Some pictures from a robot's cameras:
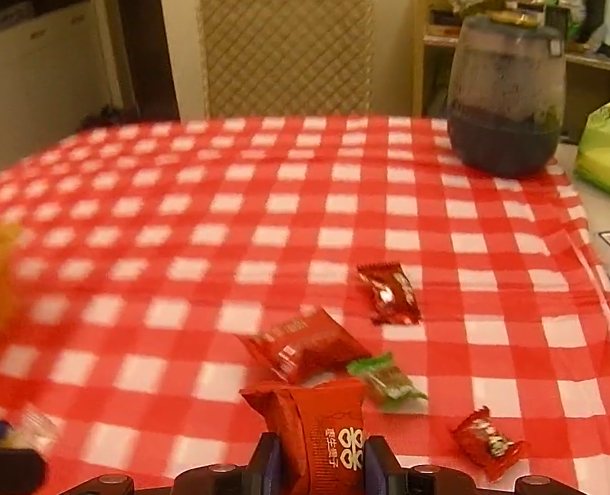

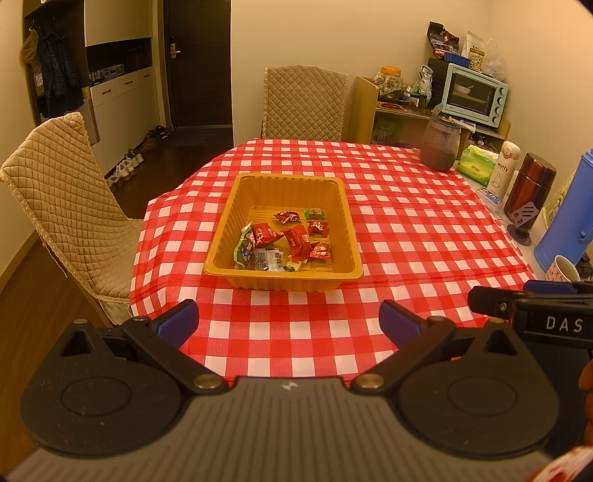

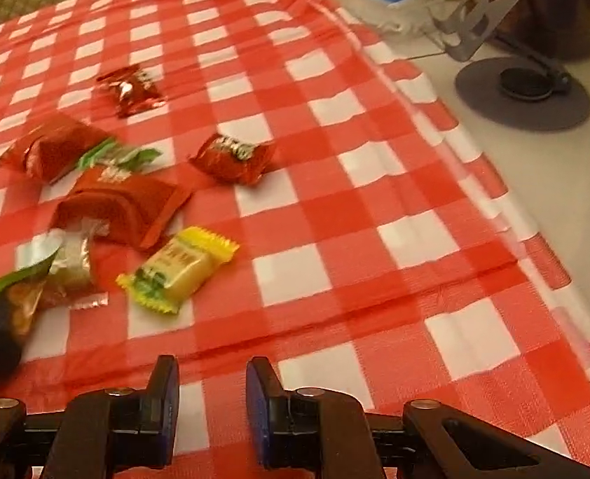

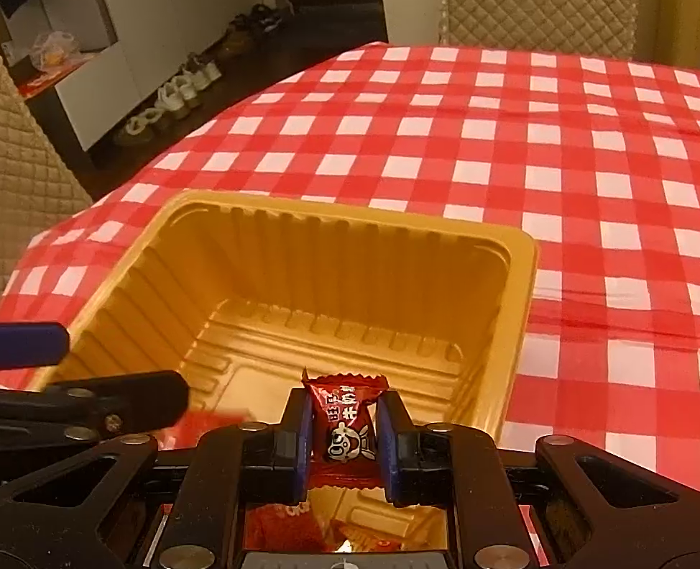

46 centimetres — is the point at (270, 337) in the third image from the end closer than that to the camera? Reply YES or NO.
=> YES
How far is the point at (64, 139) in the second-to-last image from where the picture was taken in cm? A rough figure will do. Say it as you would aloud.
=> Twenty-eight centimetres
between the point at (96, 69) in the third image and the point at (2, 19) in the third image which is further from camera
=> The point at (2, 19) in the third image
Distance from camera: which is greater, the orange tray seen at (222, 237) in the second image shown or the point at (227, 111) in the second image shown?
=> The point at (227, 111) in the second image shown
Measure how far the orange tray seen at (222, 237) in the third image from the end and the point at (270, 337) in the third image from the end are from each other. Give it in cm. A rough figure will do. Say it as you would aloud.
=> Seventeen centimetres
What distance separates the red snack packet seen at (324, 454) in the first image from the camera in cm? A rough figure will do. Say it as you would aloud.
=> Twelve centimetres
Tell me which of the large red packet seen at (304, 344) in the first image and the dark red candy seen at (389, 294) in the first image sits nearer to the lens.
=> The large red packet
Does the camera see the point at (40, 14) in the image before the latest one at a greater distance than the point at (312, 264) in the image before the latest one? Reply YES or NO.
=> YES
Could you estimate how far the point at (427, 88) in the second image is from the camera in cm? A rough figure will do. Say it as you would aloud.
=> One hundred twenty-seven centimetres
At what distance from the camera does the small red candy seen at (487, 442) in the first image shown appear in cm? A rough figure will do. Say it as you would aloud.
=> Twenty-two centimetres
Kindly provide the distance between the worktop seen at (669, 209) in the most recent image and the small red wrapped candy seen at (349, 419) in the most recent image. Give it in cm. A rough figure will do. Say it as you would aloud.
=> Thirty-two centimetres
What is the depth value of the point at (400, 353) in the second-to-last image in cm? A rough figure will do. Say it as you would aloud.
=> Eighteen centimetres
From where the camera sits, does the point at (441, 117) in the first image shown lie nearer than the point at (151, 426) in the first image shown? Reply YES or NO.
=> NO
